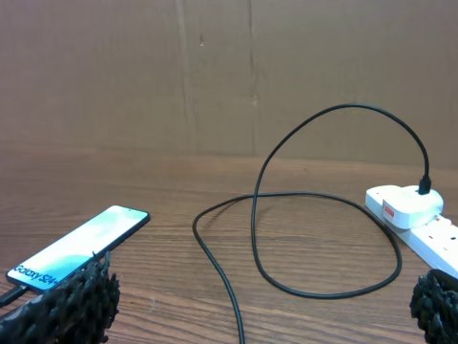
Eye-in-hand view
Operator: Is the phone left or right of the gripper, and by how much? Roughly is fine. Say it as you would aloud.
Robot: left twenty-four centimetres
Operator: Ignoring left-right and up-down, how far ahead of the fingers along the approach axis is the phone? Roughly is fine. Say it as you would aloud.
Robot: twenty-four centimetres
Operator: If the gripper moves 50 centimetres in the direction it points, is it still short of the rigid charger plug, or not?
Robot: no
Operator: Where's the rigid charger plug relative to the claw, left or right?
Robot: right
